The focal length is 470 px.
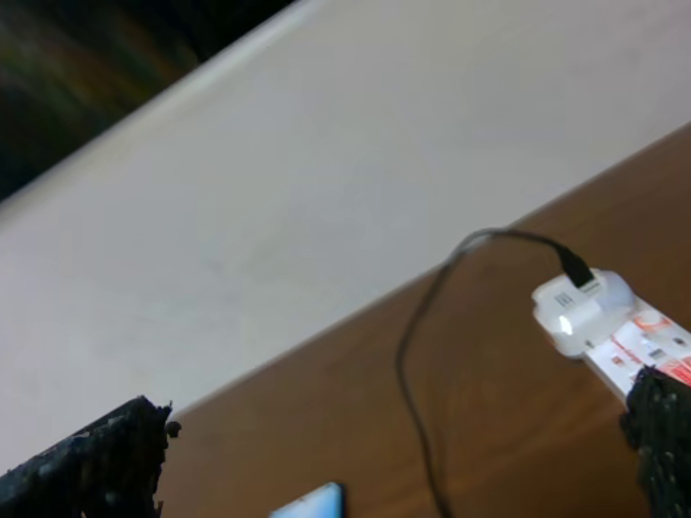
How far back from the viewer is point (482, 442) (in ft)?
1.147

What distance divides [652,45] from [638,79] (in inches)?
1.59

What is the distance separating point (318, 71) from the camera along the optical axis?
549 millimetres

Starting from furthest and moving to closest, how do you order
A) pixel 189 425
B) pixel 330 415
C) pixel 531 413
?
1. pixel 189 425
2. pixel 330 415
3. pixel 531 413

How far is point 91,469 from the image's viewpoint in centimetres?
7.6

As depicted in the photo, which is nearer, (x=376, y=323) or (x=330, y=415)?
(x=330, y=415)

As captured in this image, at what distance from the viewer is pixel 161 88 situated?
63.6 cm

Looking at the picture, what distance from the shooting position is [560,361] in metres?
0.370

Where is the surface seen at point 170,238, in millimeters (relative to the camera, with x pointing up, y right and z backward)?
(27, -225, -621)

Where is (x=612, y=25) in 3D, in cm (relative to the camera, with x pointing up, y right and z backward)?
(27.5, 31.3, -52.2)

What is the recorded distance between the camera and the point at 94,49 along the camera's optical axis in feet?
2.051

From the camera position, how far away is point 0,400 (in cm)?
71.5

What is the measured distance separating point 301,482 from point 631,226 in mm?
411

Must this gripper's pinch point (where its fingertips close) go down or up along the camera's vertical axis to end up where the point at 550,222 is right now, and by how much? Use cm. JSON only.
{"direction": "up", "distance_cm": 7.9}

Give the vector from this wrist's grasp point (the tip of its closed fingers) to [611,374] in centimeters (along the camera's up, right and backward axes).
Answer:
(-4.5, 17.5, -21.1)

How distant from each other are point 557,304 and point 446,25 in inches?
14.14

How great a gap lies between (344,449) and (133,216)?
1.302 feet

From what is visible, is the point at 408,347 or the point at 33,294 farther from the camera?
the point at 33,294

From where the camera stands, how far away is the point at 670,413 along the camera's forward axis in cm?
7.7

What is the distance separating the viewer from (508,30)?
20.81 inches

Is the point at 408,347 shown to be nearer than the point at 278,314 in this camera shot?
Yes

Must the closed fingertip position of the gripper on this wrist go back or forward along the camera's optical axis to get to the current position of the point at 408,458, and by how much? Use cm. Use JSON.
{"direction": "forward", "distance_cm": 28.6}

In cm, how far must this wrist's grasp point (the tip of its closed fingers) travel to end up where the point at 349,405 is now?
40.8

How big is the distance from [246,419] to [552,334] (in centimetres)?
38.8

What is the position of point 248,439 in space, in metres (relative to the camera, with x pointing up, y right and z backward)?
(-0.206, -0.110, -0.540)

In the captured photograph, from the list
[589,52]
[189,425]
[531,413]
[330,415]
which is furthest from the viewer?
[189,425]

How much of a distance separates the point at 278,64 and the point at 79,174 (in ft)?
0.927
